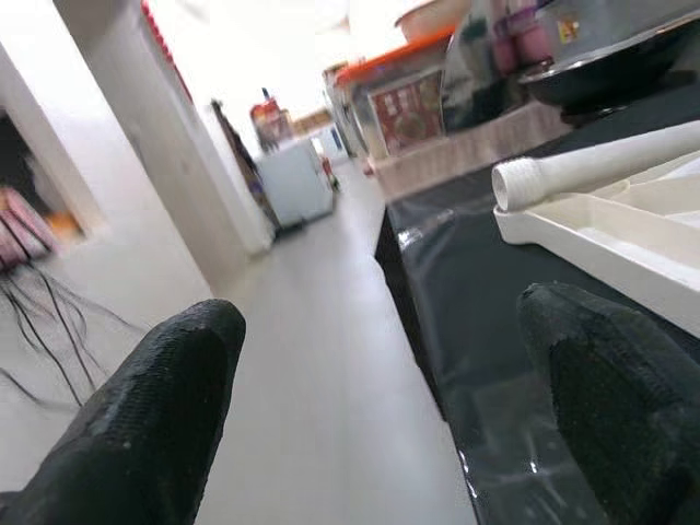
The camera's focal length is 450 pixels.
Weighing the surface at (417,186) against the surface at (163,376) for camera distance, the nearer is the surface at (163,376).
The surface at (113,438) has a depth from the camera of 6 centimeters.
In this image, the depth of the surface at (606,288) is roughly 33 centimeters.
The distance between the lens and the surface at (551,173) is 46 centimeters.
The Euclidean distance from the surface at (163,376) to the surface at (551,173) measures 47 centimeters.
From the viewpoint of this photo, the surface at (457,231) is 58 centimeters away.
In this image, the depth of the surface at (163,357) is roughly 7 centimeters.
